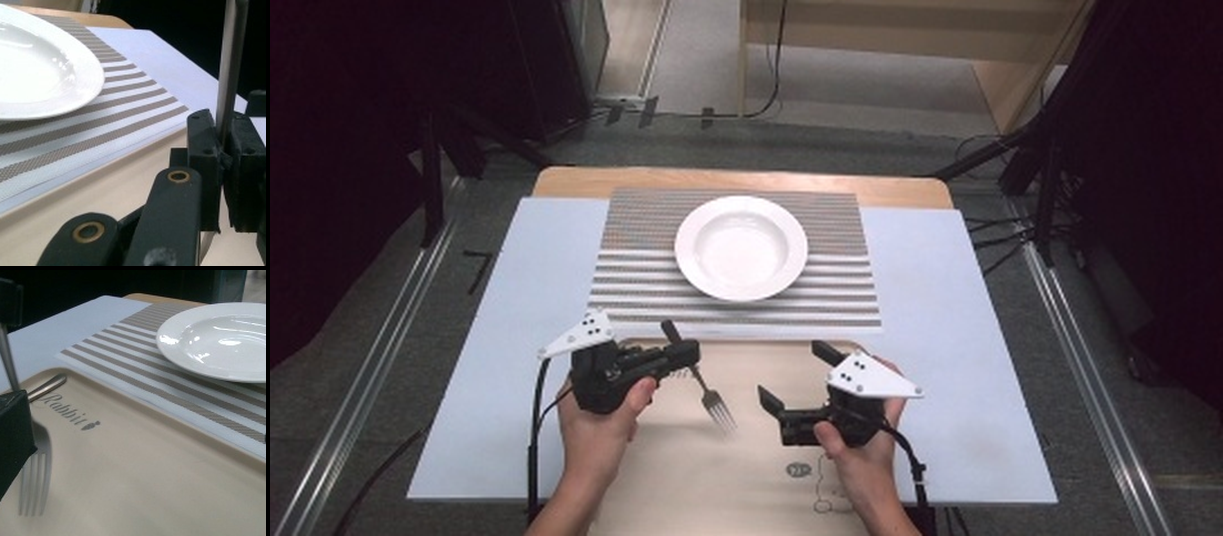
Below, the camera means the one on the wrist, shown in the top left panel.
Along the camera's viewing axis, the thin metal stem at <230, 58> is 0.077 m out.
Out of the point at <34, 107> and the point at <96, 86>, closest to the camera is the point at <34, 107>.
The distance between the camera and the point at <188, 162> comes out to 0.082 m.
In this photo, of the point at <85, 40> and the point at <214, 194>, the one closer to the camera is the point at <214, 194>.
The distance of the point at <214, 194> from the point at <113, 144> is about 0.221 m.
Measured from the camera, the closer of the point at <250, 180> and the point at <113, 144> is the point at <250, 180>.
